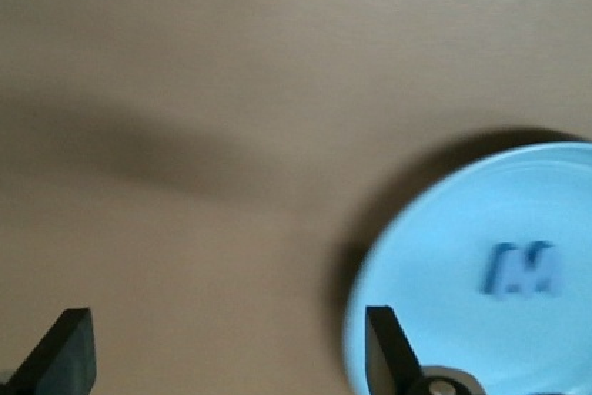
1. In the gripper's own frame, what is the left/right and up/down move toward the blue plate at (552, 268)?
16.3 centimetres right; 3.2 centimetres down.
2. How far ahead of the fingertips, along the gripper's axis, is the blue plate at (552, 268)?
12.0 centimetres.
